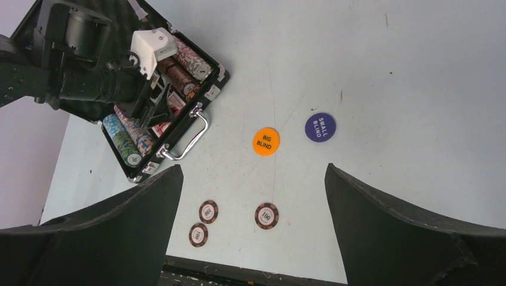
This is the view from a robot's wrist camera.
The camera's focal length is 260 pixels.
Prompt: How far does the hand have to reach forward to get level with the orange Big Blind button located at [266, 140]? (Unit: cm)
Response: 19.8 cm

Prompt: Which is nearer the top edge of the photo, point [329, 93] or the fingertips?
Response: point [329, 93]

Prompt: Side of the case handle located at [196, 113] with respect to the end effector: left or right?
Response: left

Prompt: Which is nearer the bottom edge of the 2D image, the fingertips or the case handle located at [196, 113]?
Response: the fingertips

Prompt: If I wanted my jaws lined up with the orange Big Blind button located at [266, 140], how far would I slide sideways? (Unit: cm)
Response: right 2.1 cm

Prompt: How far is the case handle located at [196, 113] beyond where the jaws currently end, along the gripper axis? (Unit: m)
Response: 0.273 m

